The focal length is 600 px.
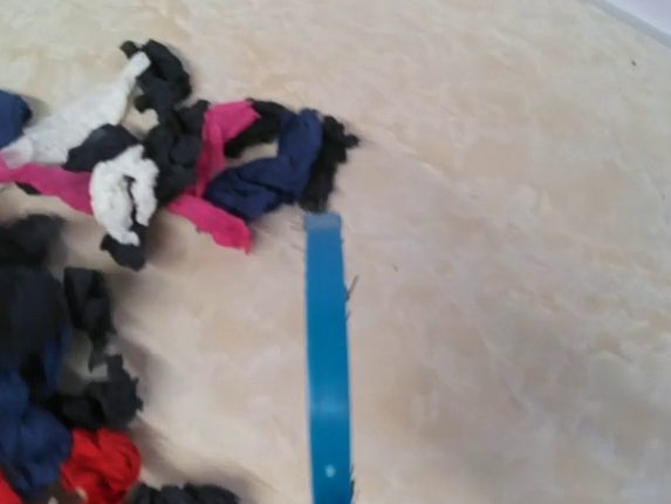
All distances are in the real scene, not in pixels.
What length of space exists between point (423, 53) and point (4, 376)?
31.4cm

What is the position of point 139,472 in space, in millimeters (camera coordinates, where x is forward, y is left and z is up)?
(243, 85, -96)

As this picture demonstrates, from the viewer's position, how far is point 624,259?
0.33 meters

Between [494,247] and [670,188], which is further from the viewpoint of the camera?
[670,188]

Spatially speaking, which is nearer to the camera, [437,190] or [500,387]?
[500,387]

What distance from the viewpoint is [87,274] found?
28.1 cm

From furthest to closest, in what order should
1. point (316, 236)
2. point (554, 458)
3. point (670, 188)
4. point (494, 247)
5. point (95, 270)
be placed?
1. point (670, 188)
2. point (494, 247)
3. point (95, 270)
4. point (554, 458)
5. point (316, 236)

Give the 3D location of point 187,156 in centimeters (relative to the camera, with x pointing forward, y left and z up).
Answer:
(28.6, 7.2, 4.7)

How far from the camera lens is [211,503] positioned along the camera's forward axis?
0.23m

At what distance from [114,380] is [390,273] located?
5.82 inches

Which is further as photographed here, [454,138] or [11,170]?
[454,138]

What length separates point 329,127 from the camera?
1.084ft

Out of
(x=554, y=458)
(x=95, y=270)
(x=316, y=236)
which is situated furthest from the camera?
(x=95, y=270)

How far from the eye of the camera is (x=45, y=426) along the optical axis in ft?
0.76

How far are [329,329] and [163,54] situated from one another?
294mm

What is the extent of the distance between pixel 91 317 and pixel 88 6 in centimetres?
24.0

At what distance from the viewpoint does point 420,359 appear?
293mm

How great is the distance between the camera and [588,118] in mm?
374

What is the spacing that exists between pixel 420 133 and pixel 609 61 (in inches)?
6.59

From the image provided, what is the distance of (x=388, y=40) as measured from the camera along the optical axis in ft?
1.27

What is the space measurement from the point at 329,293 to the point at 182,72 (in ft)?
0.92

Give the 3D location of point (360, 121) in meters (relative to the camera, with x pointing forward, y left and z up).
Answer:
(0.355, -0.015, 0.079)

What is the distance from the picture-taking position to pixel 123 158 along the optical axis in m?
0.29
